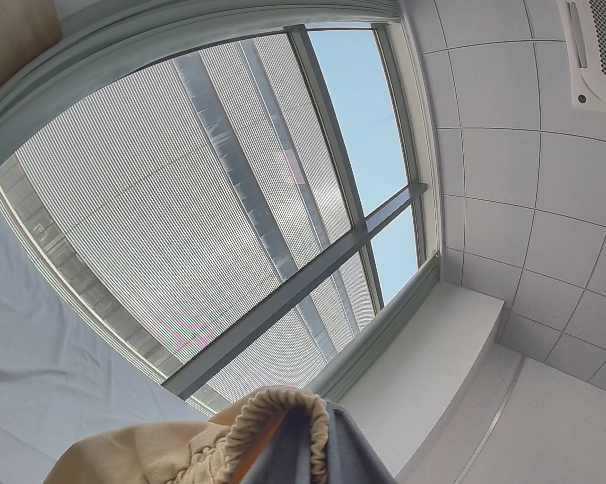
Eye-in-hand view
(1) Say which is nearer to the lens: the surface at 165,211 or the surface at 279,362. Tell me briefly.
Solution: The surface at 165,211.
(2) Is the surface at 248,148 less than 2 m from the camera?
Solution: Yes.
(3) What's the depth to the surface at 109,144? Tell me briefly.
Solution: Maybe 0.84 m.
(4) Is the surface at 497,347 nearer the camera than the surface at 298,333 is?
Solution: No.
